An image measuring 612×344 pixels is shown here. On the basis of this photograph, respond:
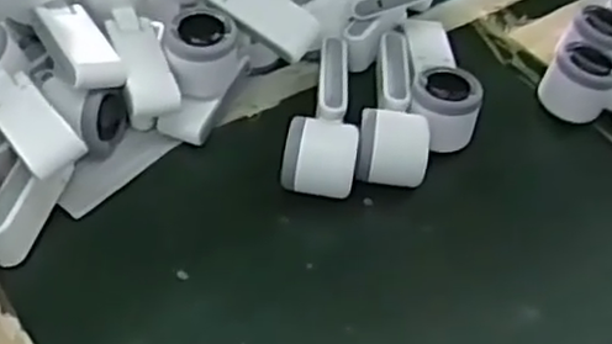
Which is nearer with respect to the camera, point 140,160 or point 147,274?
point 147,274

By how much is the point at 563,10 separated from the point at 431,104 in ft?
0.867

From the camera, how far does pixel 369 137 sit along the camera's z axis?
0.618 metres

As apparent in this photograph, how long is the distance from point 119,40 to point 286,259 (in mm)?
224

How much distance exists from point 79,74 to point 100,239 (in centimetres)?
12.5

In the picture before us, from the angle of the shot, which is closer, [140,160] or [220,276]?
[220,276]

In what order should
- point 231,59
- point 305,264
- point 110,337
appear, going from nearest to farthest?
1. point 110,337
2. point 305,264
3. point 231,59

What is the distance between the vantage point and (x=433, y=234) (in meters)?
0.594

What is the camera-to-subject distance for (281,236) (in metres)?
0.606

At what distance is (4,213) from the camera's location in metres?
0.554

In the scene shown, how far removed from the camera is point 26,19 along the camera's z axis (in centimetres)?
64.7

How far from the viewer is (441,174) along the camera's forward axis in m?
0.640

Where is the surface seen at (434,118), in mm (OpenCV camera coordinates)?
(106, -44, 656)

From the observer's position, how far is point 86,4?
0.662m

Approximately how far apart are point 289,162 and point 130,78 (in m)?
0.141

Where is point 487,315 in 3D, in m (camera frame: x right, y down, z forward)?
(0.127, 0.100, 0.562)

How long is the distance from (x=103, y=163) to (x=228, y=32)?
0.145m

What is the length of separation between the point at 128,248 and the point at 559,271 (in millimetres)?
335

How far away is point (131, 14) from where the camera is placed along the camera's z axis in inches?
26.44

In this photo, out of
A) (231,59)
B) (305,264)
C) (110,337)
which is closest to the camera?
(110,337)

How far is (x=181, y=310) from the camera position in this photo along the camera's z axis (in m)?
0.559

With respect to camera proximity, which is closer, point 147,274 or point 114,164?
point 147,274

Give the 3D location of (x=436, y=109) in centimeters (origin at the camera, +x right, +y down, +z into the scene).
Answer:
(10.6, -5.1, 65.3)
